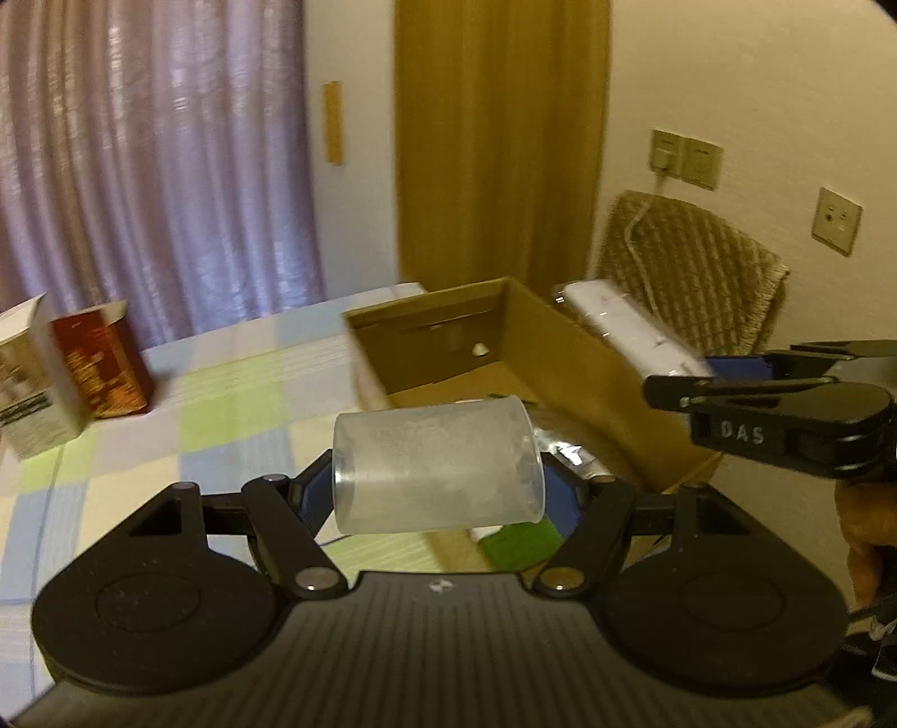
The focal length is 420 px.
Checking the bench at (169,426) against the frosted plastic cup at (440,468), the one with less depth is the frosted plastic cup.
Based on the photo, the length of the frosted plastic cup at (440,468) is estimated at 66 millimetres.
